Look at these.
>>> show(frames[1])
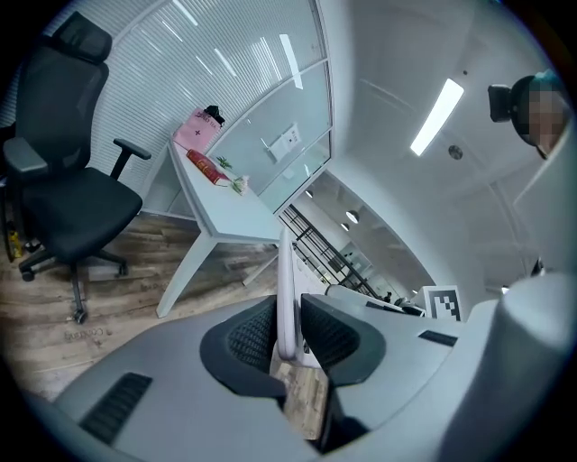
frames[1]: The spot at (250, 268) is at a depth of 1.8 metres.
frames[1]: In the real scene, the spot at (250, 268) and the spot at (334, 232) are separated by 3.4 metres, point to point.
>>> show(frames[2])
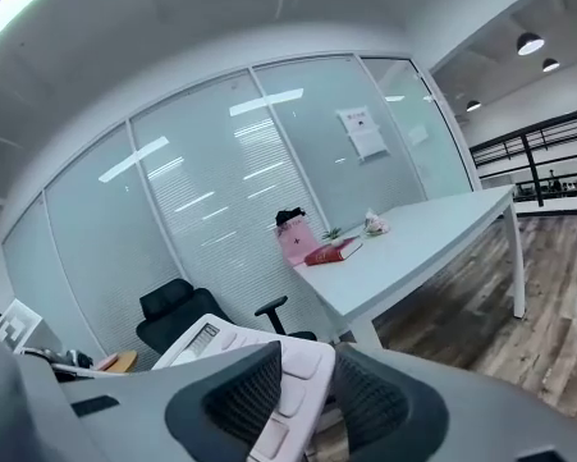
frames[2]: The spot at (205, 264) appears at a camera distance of 1.4 metres.
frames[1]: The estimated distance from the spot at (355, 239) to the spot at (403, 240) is 1.9 metres.
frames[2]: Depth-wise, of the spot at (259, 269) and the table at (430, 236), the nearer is the table at (430, 236).
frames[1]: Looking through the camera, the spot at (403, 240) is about 2.4 metres away.
